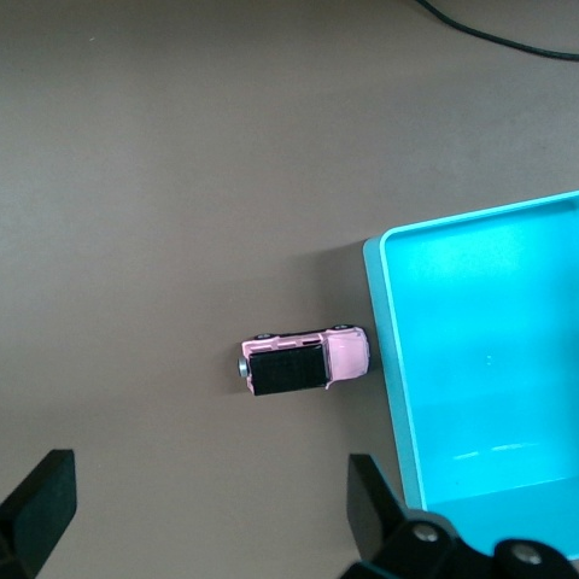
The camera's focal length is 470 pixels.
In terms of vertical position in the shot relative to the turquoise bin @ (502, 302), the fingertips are further down.
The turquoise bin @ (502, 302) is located 43 cm from the end effector's fingertips.
